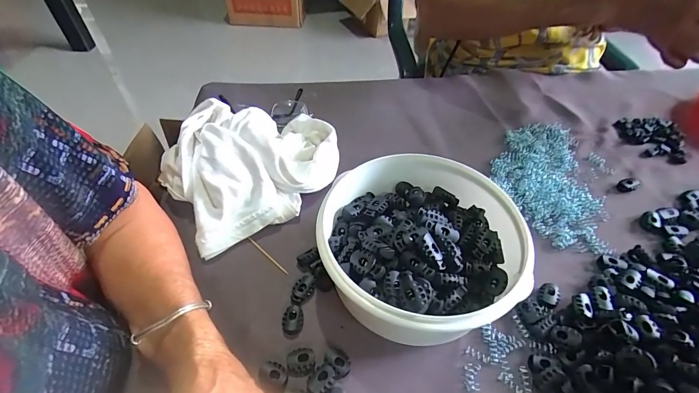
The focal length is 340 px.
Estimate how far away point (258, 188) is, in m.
0.339
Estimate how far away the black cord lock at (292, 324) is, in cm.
28.5
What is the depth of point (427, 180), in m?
0.254
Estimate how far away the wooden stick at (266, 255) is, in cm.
33.5
